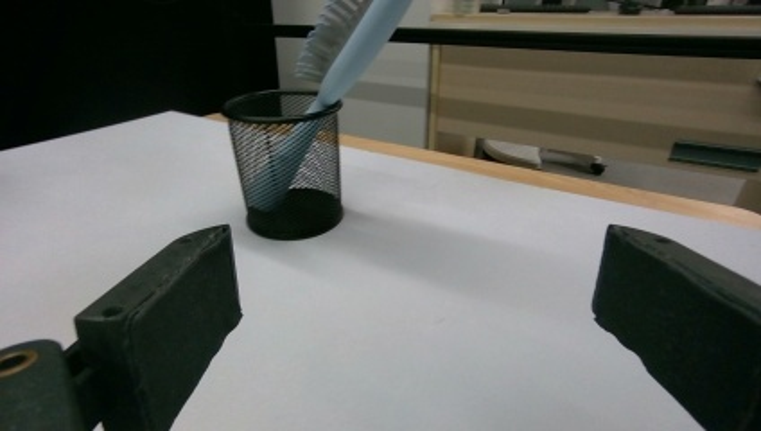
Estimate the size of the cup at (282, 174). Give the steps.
Physical size ≈ 12.4 cm
Edges: (282, 90), (282, 237)
Apparent size = 237 − 90 = 147 px
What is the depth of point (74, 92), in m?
1.215
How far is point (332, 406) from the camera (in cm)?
18.3
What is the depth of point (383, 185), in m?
0.396
